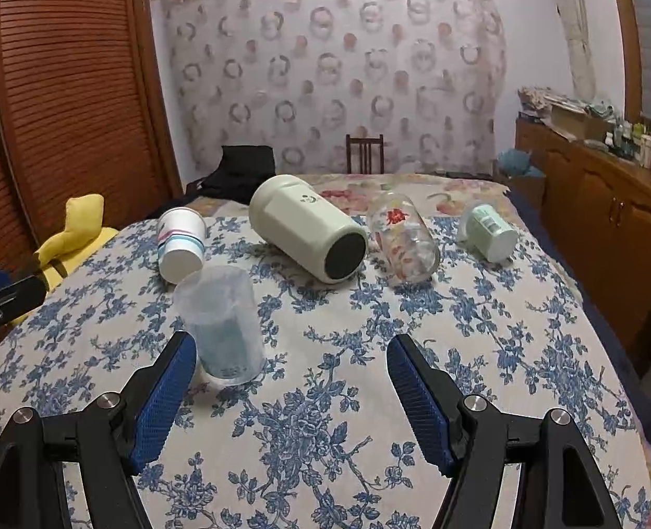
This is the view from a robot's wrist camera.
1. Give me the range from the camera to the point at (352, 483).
The depth of the point at (352, 483) is 16.8 cm.
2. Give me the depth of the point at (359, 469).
Along the camera's viewing axis, the point at (359, 469) is 17.6 cm out.
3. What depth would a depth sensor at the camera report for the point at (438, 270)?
From the viewpoint of this photo, the point at (438, 270) is 35.5 cm away.
